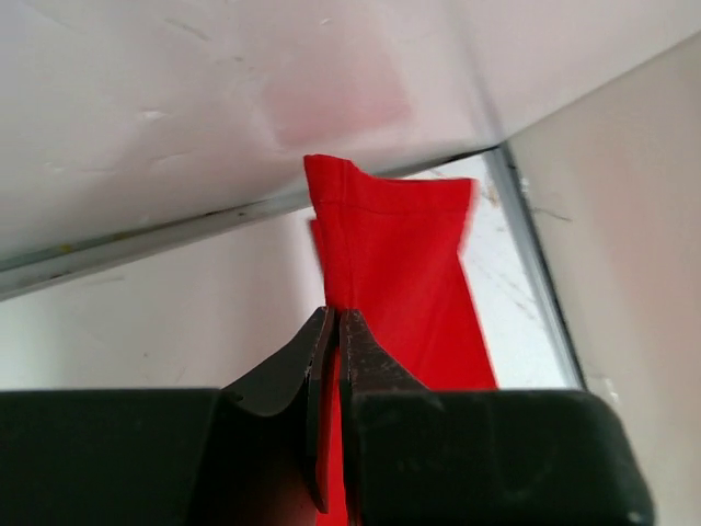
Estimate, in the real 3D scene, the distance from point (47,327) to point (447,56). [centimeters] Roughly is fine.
32 cm
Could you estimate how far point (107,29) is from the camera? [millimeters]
128 mm
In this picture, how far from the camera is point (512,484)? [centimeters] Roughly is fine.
3 cm
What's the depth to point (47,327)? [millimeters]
307 mm
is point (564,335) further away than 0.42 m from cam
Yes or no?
Yes
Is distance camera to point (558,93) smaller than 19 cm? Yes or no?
No
